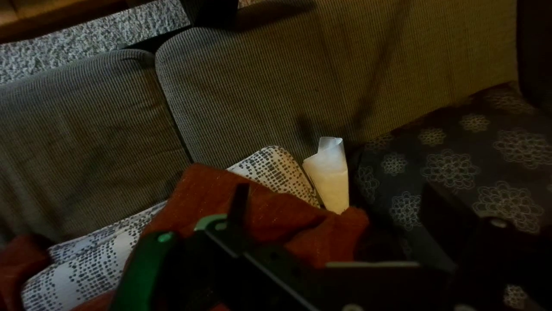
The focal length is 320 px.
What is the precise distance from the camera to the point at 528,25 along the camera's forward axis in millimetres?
733

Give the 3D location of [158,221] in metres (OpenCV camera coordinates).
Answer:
(-0.209, 0.112, 0.553)

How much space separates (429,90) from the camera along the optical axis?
2.416 feet

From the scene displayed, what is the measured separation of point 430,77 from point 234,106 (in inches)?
17.80

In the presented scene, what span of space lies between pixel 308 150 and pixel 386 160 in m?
0.168

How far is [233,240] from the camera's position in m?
0.107

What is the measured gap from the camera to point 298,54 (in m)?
0.652

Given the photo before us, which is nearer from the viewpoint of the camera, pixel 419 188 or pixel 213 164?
pixel 419 188

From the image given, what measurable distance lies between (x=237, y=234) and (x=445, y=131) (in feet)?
2.252

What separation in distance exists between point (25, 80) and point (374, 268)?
0.781 meters

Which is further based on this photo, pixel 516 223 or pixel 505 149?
pixel 505 149

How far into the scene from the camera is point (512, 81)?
2.566ft

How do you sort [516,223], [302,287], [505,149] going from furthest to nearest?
[505,149] > [516,223] > [302,287]

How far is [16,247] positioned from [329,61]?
748 millimetres

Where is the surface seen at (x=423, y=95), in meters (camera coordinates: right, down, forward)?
(0.337, -0.145, 0.735)

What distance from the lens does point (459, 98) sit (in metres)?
0.758

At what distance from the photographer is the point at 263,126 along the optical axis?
67.2 centimetres

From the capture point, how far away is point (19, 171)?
0.633 meters

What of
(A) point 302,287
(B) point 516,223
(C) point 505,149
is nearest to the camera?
(A) point 302,287

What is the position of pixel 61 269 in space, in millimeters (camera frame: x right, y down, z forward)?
(-389, 200, 568)

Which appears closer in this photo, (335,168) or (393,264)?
(393,264)

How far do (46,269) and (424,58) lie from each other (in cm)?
88.4

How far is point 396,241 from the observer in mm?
635
